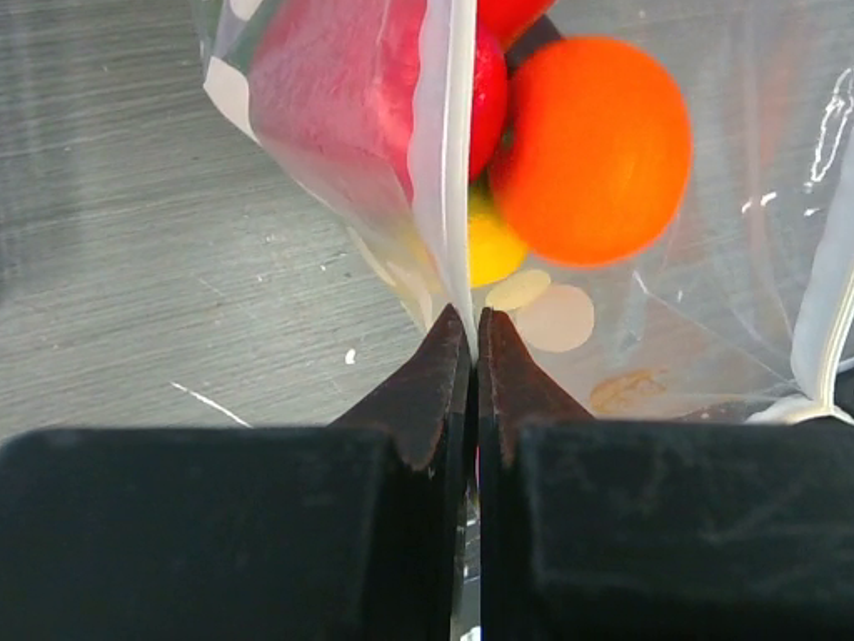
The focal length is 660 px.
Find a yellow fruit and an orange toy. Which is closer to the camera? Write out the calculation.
Yellow fruit: pixel (489, 232), depth ≈ 24.1 cm
Orange toy: pixel (589, 181), depth ≈ 20.4 cm
Compare the depths: 20.4 < 24.1
Closer to the camera: orange toy
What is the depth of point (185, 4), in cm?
31.9
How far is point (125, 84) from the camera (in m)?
0.317
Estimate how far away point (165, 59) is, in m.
0.321
